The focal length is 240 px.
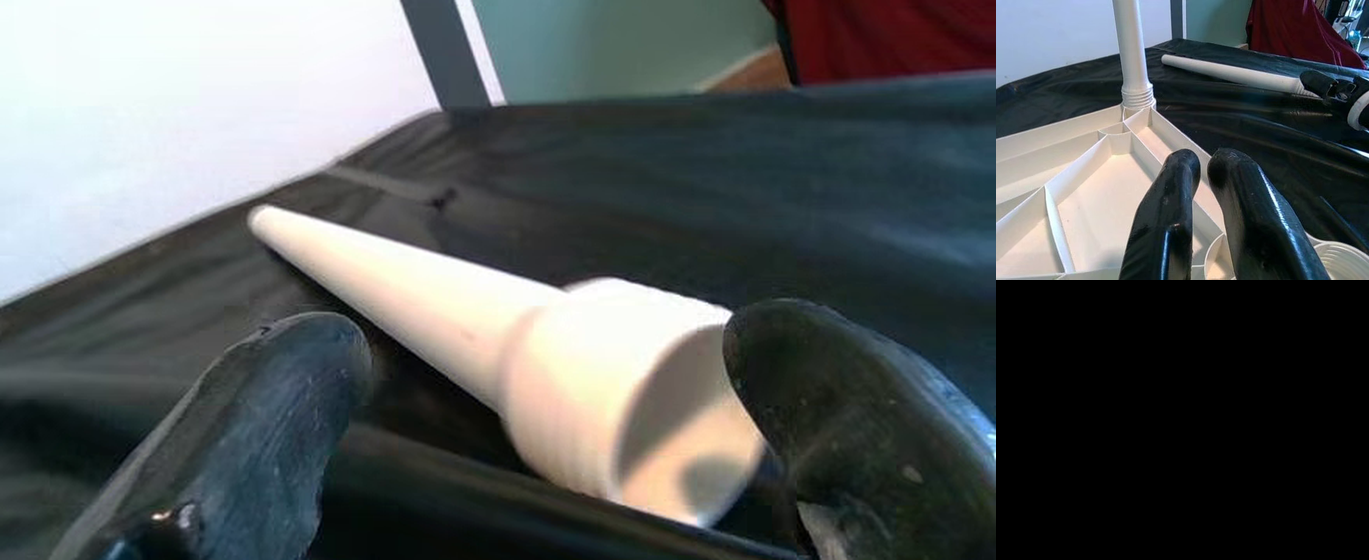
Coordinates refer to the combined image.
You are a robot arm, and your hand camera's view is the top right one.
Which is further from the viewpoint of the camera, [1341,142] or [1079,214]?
[1341,142]

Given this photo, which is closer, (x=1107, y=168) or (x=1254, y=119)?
(x=1107, y=168)

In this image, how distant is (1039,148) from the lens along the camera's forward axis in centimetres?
28.6

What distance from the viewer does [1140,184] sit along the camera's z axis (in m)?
0.26

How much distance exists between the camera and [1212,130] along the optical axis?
37.4cm

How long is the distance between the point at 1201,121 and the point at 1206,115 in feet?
0.06

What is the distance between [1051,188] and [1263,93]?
385 mm

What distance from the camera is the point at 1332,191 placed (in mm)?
271

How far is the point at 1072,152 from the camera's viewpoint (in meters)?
0.31

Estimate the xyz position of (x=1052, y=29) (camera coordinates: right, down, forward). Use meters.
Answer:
(-0.336, -0.279, 0.599)

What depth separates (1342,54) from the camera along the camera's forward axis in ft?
3.18

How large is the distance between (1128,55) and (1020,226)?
0.24 meters

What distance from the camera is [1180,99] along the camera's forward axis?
45.8 cm

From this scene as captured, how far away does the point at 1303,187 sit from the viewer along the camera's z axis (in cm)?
27.6

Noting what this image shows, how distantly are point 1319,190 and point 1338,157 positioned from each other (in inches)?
3.01

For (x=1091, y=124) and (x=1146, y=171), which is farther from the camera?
(x=1091, y=124)

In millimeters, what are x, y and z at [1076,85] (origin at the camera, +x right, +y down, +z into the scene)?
(-232, -116, 509)
